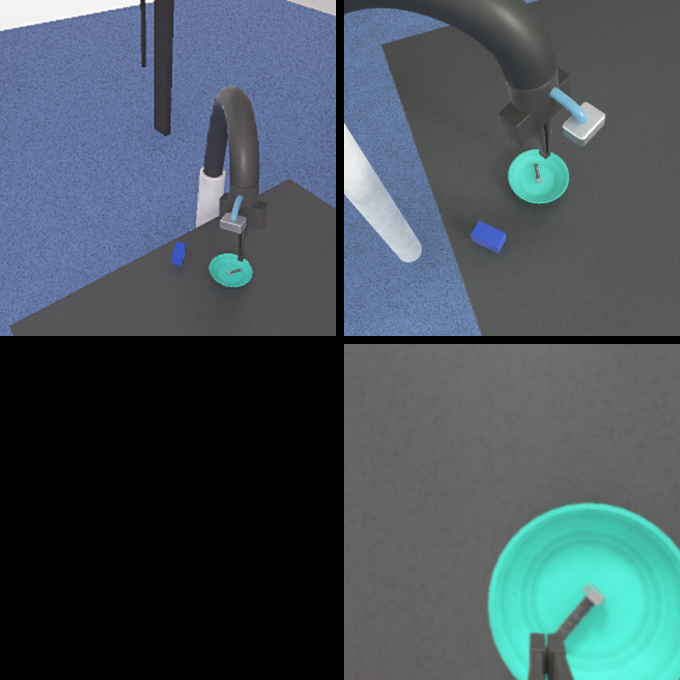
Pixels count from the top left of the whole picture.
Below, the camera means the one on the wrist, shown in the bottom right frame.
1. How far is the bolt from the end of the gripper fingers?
Roughly 58 millimeters
